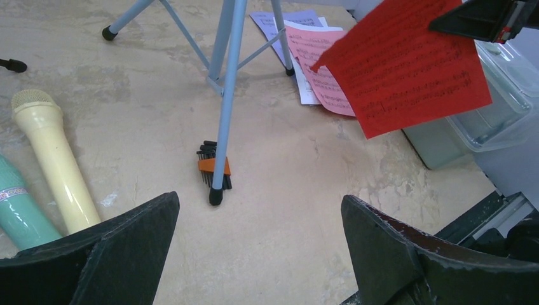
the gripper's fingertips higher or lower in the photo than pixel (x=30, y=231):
higher
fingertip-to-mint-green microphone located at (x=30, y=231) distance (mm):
275
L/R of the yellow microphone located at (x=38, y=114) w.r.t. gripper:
left
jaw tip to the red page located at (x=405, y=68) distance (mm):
408
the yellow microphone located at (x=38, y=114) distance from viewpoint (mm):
330
